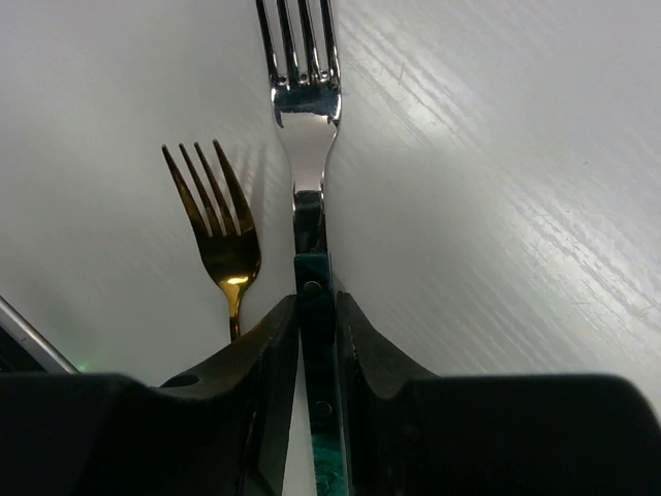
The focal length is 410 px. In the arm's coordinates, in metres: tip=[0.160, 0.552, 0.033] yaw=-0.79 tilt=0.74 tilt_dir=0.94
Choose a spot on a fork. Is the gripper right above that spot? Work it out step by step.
Fork: pixel (228, 245)
Spot straight below the gripper: (318, 303)
Error right in the picture ≈ -0.032 m
Error up in the picture ≈ 0.022 m
Picture right, in the arm's axes = (cos(yaw), sin(yaw)) = (cos(-0.79), sin(-0.79)) = (0.704, -0.710)
Picture up, in the arm's axes = (-sin(yaw), cos(yaw)) = (0.710, 0.704)
Move = error right * picture right + error up * picture up = -0.032 * (0.704, -0.710) + 0.022 * (0.710, 0.704) = (-0.007, 0.038) m
Target = tip + move = (0.160, 0.552) + (-0.007, 0.038) = (0.153, 0.590) m
Length of the move = sqrt((-0.007)^2 + 0.038^2) = 0.039 m
Lined up (within 0.02 m)? 0.039 >= 0.02, so no
